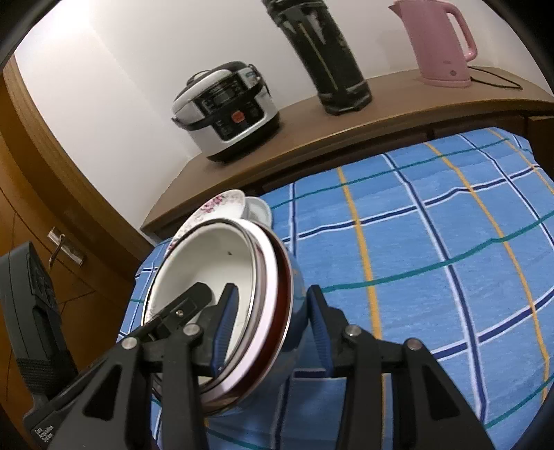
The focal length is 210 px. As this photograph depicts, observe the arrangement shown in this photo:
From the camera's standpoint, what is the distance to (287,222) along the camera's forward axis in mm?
286

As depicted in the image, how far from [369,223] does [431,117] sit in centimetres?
24.6

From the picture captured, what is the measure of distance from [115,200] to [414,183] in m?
0.648

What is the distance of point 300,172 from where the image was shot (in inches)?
14.20

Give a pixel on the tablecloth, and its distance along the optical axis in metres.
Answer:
(432, 242), 0.162 metres

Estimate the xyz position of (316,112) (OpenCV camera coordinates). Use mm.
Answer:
(108, -289, 423)

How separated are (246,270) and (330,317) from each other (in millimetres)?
80

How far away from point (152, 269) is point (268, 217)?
0.940 ft

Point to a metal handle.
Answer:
(64, 246)

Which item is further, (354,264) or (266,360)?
(354,264)

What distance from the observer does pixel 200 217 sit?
375mm

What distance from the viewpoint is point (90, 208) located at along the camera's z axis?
38.4cm

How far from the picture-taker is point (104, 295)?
518 mm

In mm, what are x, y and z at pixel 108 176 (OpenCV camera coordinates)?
(-448, -167, 443)

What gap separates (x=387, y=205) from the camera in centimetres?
21.9

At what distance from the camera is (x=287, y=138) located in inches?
15.10

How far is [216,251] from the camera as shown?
0.515 ft

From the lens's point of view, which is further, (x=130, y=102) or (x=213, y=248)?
(x=130, y=102)

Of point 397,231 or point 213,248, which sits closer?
point 213,248
